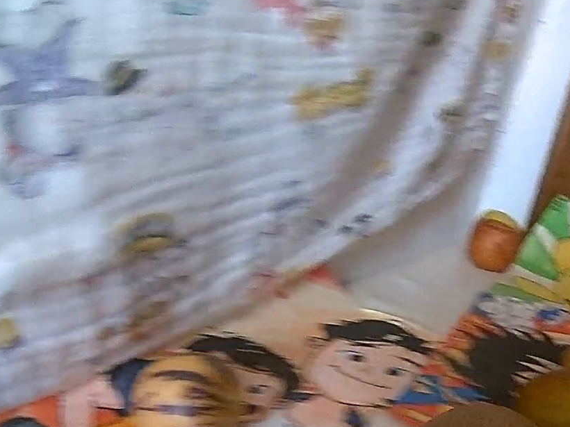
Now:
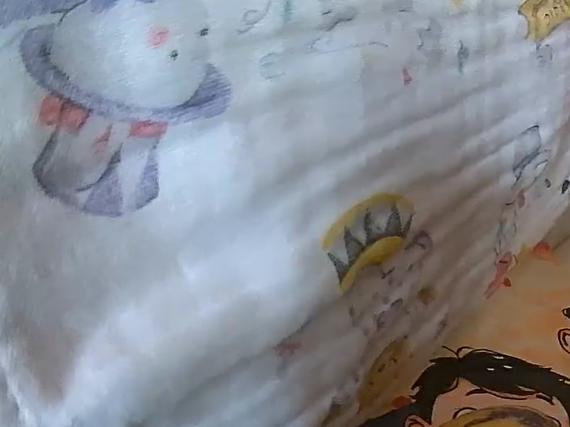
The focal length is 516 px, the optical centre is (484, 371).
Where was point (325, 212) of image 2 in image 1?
[122, 217]
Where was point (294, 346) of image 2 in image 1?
[90, 283]
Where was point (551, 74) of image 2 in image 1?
[319, 145]
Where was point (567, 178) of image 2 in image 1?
[347, 224]
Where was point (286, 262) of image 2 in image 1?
[94, 238]
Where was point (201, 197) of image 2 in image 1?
[62, 198]
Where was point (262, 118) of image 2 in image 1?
[97, 165]
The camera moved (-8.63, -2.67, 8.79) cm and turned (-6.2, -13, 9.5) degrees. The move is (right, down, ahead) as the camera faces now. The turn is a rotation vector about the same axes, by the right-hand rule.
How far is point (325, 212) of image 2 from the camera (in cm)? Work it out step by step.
In image 1: (122, 217)
Lens distortion: too large to triangulate
Estimated depth ≈ 10.6 cm
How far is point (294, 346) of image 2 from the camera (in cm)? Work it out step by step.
In image 1: (90, 283)
Lens distortion: too large to triangulate
Estimated depth ≈ 10.8 cm
